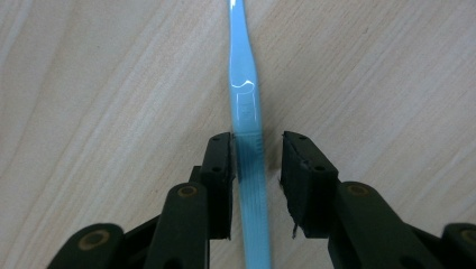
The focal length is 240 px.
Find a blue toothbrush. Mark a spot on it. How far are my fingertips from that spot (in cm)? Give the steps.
Where the fingertips would meet: pixel (258, 150), depth ≈ 11.4 cm
Blue toothbrush: pixel (245, 105), depth ≈ 10.5 cm
Forward = object depth − fingertip depth = 10.5 − 11.4 = -0.9 cm
Right of the fingertips ≈ -0.7 cm
Down from the fingertips ≈ -2.0 cm
Distance = √(forward² + right² + down²) = √((-0.9)² + (-0.7)² + (-2.0)²) = 2.3 cm
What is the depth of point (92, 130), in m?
0.11
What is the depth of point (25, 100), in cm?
11.0
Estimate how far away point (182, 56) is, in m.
0.10
